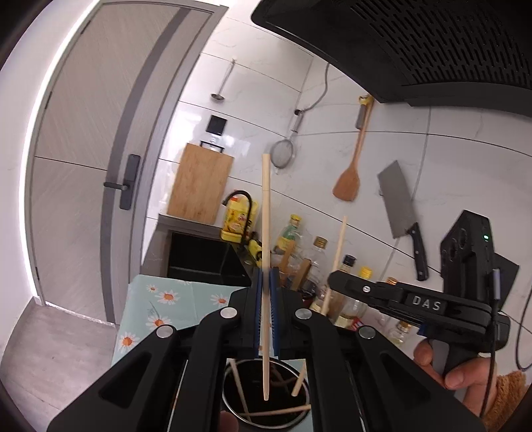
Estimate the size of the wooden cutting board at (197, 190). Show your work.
True size ≈ 36.8 cm
Edge pixels: (189, 220), (210, 148)
Size in pixels = √((210 - 189)² + (220 - 148)²) = 75 px
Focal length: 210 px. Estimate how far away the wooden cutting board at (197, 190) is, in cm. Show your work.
Distance from the camera = focal length × true size / size in pixels = 210 × 36.8 / 75 = 103.0 cm
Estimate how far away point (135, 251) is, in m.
0.951
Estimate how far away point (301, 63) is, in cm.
92.9
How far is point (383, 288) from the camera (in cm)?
13.4
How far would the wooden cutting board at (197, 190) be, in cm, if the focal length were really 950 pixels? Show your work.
Distance from the camera = focal length × true size / size in pixels = 950 × 36.8 / 75 = 466.1 cm
